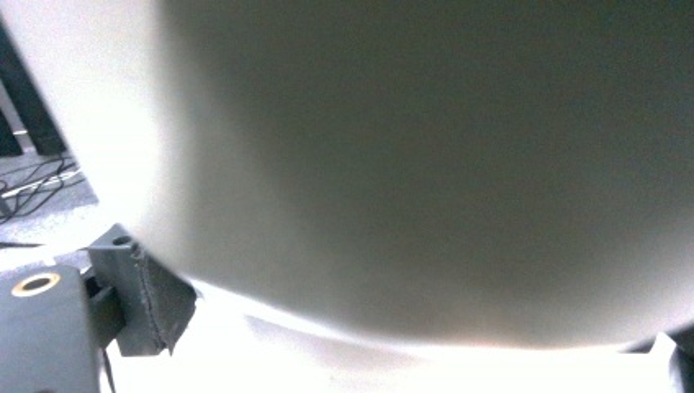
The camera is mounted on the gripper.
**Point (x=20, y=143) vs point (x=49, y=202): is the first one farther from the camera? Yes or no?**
yes

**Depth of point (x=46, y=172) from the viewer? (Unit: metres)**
1.60

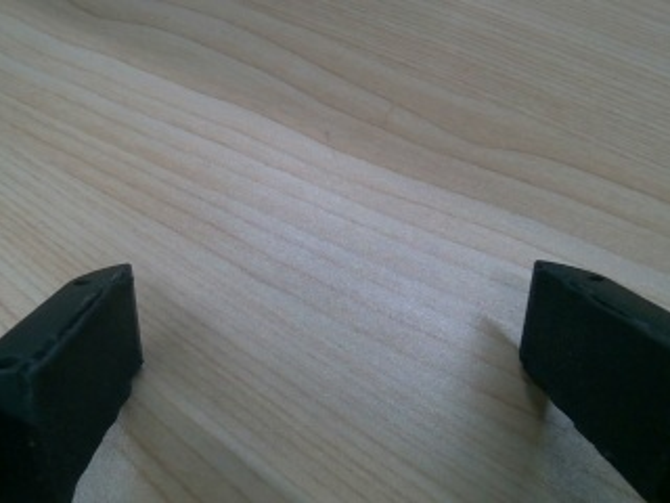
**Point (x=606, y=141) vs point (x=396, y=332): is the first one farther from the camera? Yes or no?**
yes

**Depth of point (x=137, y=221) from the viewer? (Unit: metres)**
0.11

